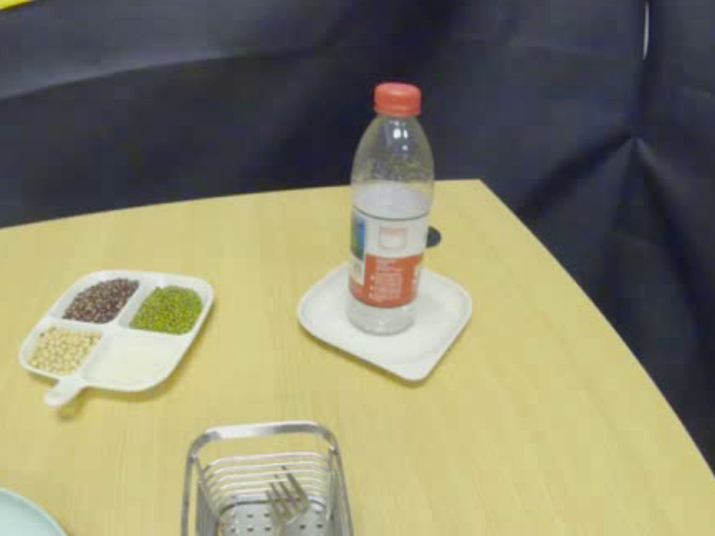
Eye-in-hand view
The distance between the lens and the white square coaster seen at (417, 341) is 43.1 cm.
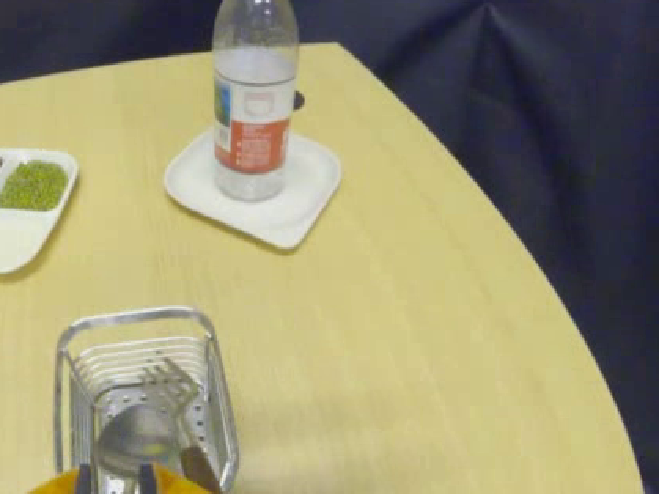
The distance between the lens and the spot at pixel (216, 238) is 38.4 cm.
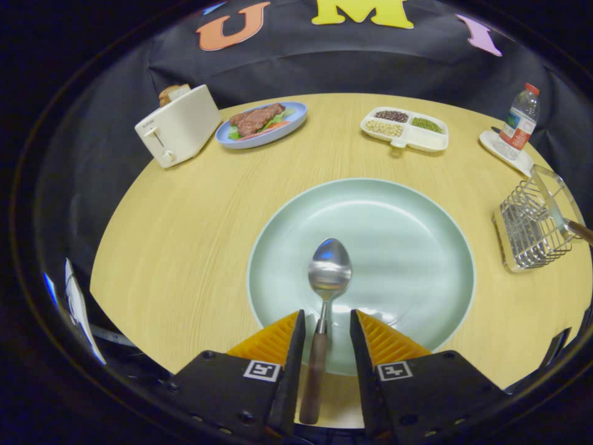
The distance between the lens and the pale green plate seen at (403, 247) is 16.3 cm.
